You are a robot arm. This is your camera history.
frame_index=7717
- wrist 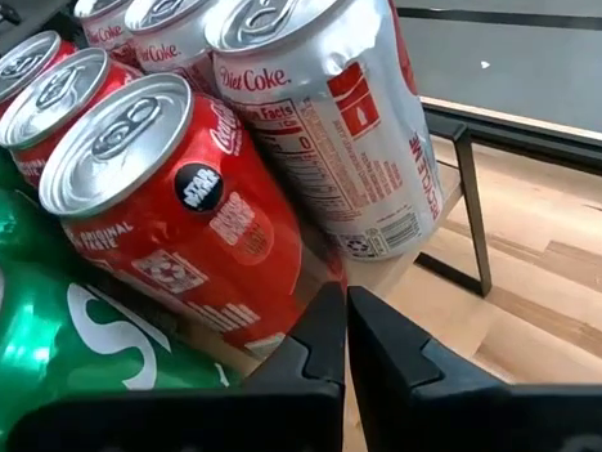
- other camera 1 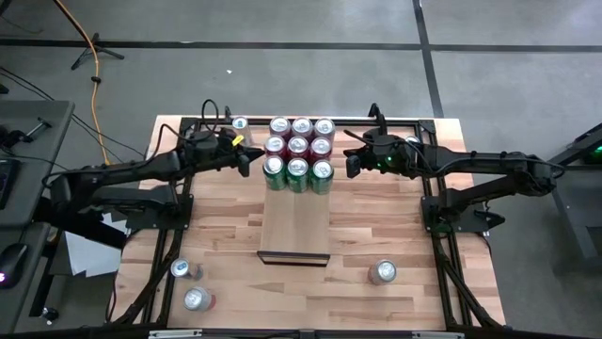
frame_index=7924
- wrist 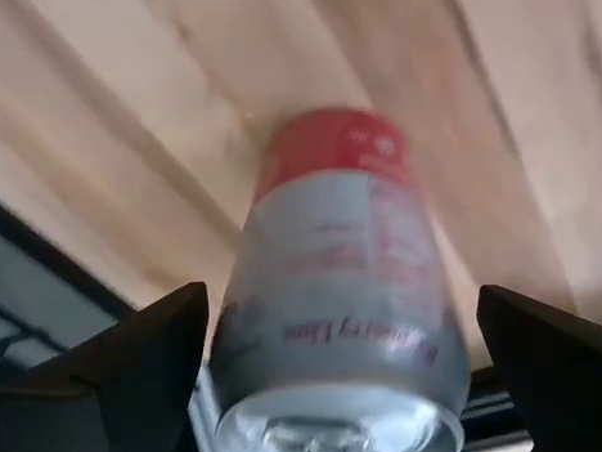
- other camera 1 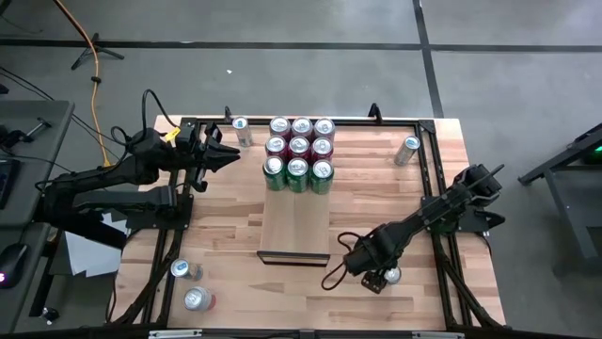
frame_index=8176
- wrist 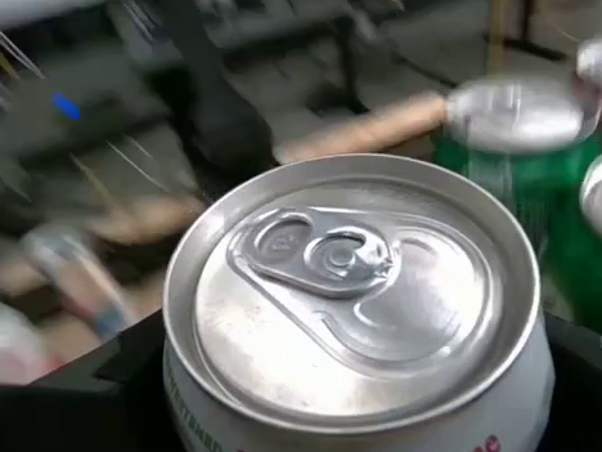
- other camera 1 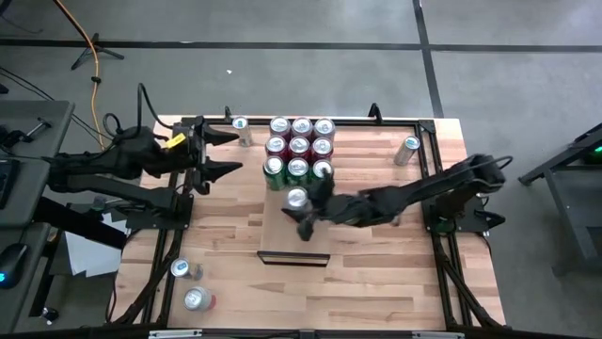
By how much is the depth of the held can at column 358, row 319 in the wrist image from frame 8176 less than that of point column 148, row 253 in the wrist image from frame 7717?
44 millimetres

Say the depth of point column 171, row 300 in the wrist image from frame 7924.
91 millimetres

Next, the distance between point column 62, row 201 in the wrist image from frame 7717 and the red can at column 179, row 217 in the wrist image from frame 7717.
31 millimetres

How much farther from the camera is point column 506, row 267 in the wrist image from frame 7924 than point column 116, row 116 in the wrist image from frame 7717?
81 millimetres

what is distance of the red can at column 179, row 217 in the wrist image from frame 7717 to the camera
113 millimetres

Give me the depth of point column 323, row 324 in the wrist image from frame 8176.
72 millimetres

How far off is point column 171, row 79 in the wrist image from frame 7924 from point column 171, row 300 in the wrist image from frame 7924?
105 millimetres

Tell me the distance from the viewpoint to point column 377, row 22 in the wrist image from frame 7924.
145 millimetres

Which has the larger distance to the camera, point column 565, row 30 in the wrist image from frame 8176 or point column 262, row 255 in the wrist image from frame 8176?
point column 565, row 30 in the wrist image from frame 8176

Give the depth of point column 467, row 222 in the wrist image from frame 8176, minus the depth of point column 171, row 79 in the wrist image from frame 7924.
-83 millimetres

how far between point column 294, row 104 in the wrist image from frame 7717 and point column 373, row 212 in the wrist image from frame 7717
60 millimetres

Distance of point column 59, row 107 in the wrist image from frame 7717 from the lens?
153 millimetres

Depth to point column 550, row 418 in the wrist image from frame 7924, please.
78 millimetres

